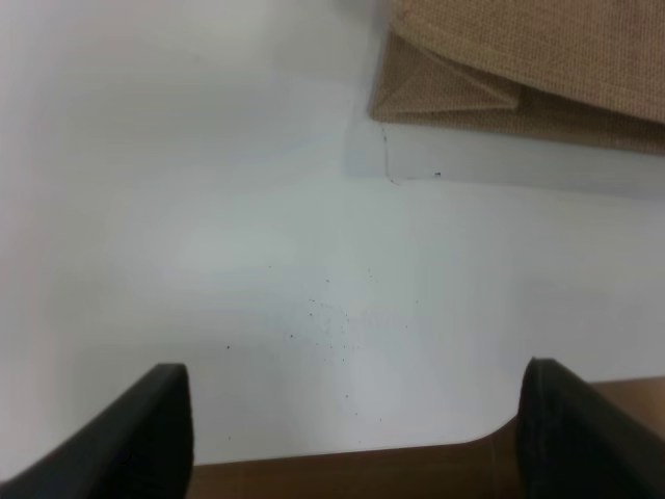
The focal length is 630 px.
The depth at the brown edge strip at (343, 472) is 319 mm.
In the end effector frame, the vertical misalignment between the approach axis and the brown edge strip at (343, 472) is 150 mm down.
